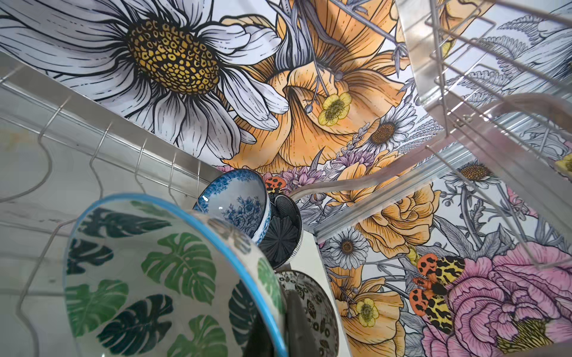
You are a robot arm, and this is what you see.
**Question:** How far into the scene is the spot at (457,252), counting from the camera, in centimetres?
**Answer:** roughly 45.9 cm

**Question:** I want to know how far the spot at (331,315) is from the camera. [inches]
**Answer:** roughly 8.5 in

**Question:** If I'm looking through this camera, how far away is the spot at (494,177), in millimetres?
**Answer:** roughly 464 mm

